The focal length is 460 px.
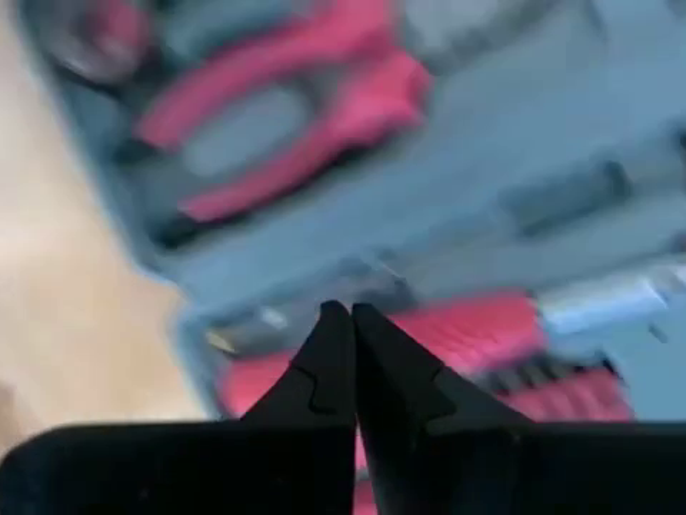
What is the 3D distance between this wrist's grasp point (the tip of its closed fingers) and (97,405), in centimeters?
16.9

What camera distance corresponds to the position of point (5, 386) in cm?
22.6

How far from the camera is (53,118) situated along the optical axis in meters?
0.190

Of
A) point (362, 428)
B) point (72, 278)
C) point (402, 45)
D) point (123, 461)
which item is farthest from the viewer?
point (72, 278)

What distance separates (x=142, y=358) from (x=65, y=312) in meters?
0.045

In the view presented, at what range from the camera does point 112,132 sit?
0.586ft

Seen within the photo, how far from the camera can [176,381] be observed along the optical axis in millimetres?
202

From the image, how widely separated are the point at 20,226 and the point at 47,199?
0.022 metres

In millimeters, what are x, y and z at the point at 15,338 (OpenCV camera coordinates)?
(-163, 40, 218)

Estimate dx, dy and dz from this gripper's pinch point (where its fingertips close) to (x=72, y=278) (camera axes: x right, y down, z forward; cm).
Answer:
(-12.8, -0.9, 9.4)

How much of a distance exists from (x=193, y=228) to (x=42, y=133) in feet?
0.295

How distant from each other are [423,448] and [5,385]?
25.1 centimetres

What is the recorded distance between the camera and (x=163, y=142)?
17.4 cm

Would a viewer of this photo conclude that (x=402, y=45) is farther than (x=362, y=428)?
Yes

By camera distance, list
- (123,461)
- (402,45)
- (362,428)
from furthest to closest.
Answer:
(402,45), (362,428), (123,461)

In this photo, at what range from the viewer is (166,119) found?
172 mm

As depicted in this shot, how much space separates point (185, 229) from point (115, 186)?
4.0cm

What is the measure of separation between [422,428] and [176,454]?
3.6 cm

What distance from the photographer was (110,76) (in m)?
0.175

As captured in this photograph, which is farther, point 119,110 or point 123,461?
point 119,110

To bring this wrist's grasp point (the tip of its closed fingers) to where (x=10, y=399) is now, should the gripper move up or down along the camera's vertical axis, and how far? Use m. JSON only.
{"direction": "down", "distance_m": 0.055}

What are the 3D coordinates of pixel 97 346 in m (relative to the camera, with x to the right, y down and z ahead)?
(-0.115, 0.042, 0.208)

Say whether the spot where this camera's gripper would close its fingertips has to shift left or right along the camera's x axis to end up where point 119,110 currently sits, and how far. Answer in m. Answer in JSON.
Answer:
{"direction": "left", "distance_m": 0.091}

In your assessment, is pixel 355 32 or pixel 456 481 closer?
pixel 456 481

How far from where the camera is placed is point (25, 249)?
0.207 meters

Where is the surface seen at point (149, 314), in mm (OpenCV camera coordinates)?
(-85, 25, 198)

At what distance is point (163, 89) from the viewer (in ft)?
0.558
